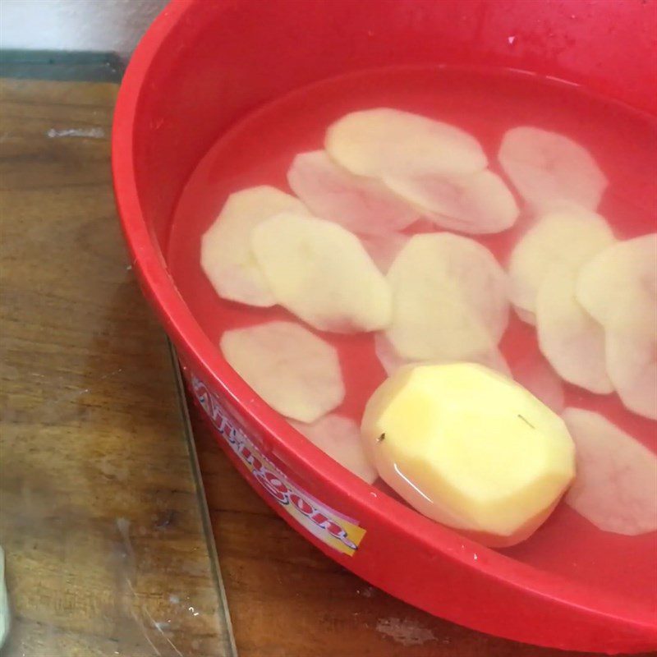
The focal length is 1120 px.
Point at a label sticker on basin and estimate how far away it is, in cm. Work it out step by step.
Position in the image: (280, 483)
Edge pixels: (191, 383), (352, 552)
Size in pixels = √((352 - 191)² + (552 - 383)²) = 233 px
Physical size ≈ 8.0 cm
Distance from the camera = focal length × physical size / size in pixels = 1120 × 8.0 / 233 = 38.5 cm
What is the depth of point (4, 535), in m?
0.412
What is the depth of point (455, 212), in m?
0.535
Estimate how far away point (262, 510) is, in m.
0.432
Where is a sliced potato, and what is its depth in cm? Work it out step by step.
Position in the image: (402, 145)
Edge pixels: (326, 137), (484, 153)
Size in pixels = √((484 - 326)² + (153 - 137)²) = 159 px
Physical size ≈ 8.0 cm
Distance from the camera = focal length × physical size / size in pixels = 1120 × 8.0 / 159 = 56.4 cm
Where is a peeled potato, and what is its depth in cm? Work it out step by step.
Position in the image: (470, 448)
Edge pixels: (369, 399), (560, 496)
Size in pixels = √((560 - 369)² + (496 - 399)²) = 214 px
Physical size ≈ 7.8 cm
Distance from the camera = focal length × physical size / size in pixels = 1120 × 7.8 / 214 = 40.8 cm
